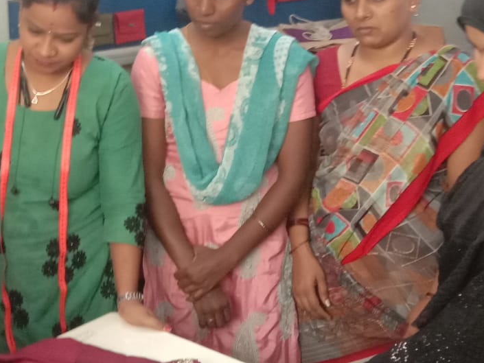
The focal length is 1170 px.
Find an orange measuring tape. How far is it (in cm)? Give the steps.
Pixel: (62, 186)
Endpoints: (16, 349), (20, 48)
Apparent size = sqrt((20 - 16)^2 + (349 - 48)^2) = 301 px
True size: about 59.1 cm
Distance = focal length * true size / apparent size = 1170 * 59.1 / 301 = 229.7 cm
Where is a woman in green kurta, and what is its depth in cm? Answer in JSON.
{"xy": [39, 168], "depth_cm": 230.7}
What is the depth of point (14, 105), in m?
2.299
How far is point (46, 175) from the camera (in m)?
2.308
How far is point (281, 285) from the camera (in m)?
2.545
